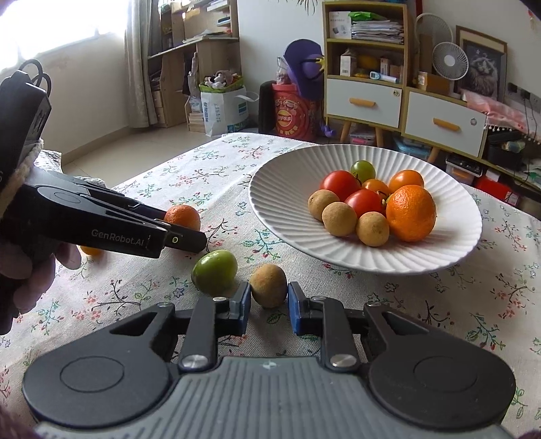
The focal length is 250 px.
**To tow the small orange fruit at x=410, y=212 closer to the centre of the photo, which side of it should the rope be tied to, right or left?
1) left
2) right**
1

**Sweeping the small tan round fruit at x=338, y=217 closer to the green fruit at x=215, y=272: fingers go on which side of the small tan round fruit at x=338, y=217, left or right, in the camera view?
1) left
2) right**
2

